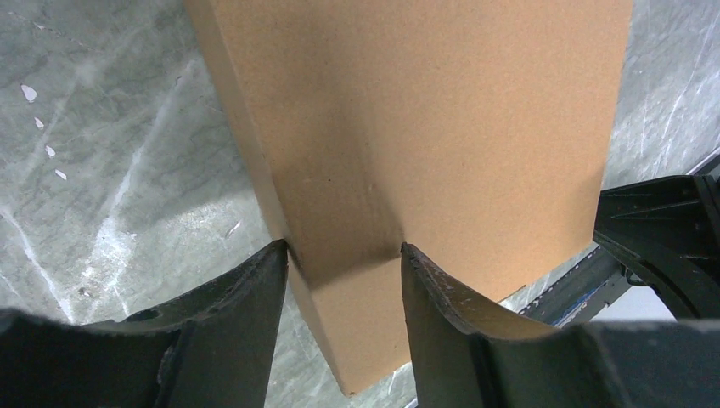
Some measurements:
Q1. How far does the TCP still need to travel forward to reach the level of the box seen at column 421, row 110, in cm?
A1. Estimated 2.8 cm.

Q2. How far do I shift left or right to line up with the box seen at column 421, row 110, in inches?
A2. It's 1.1 in right.

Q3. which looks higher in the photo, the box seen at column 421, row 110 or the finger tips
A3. The box seen at column 421, row 110 is higher in the photo.

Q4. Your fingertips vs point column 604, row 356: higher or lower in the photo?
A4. In the photo, the fingertips appear higher than point column 604, row 356.

